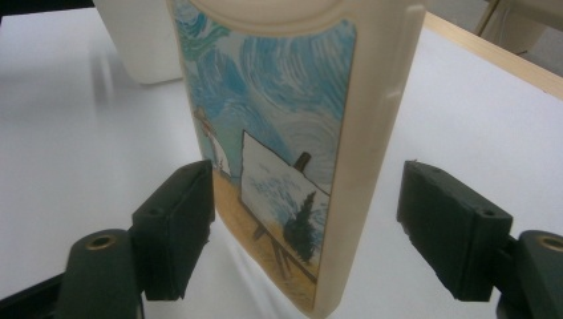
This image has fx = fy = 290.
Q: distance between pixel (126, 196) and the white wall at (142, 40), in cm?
Approximately 14 centimeters.

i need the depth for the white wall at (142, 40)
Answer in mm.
Approximately 252 millimeters.

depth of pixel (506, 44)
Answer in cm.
Approximately 157 centimeters.

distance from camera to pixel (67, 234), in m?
Approximately 0.18 meters.

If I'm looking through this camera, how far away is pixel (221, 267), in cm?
Approximately 17 centimeters.

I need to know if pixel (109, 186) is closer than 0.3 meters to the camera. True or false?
True.

